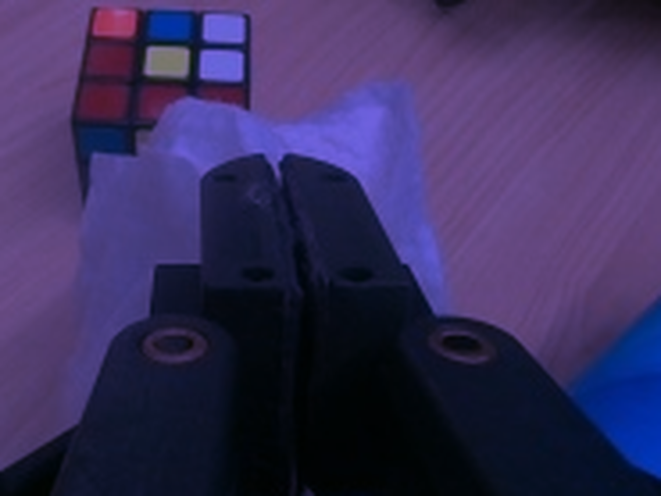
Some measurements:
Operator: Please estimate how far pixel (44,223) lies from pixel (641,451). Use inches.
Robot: Measured in 3D, the distance from pixel (44,223) to pixel (641,451) is 7.8 in.
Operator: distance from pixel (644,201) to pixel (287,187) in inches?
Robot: From pixel (644,201) to pixel (287,187) it is 9.8 in.
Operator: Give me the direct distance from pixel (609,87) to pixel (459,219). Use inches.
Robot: A straight line from pixel (609,87) to pixel (459,219) would be 4.3 in long.
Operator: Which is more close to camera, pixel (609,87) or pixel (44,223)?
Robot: Of pixel (609,87) and pixel (44,223), the lower depth value goes to pixel (44,223).
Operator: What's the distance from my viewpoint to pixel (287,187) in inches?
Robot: Looking through the camera, pixel (287,187) is about 4.2 in away.
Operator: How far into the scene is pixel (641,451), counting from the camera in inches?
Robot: The distance from the camera to pixel (641,451) comes out to 7.6 in.
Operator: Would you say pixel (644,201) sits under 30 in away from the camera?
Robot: Yes.
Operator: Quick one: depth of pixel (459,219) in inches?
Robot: Pixel (459,219) lies at roughly 11.9 in from the camera.
